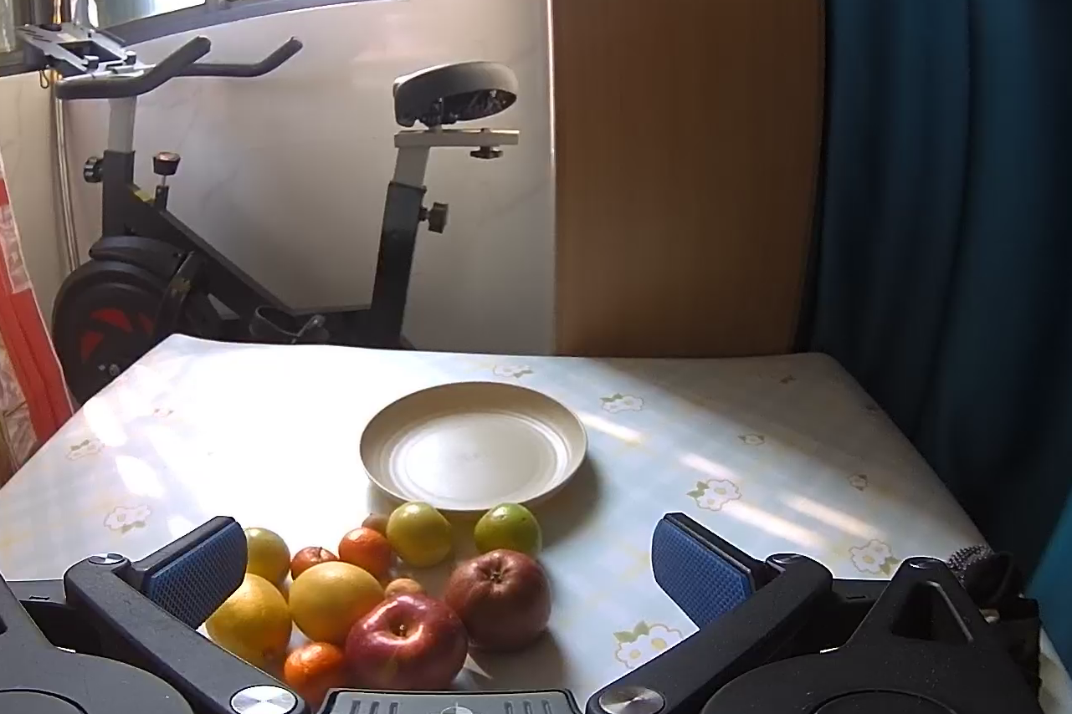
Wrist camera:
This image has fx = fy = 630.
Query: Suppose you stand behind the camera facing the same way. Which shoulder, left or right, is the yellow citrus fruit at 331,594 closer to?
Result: Left
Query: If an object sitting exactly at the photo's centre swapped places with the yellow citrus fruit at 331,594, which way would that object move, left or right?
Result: Left
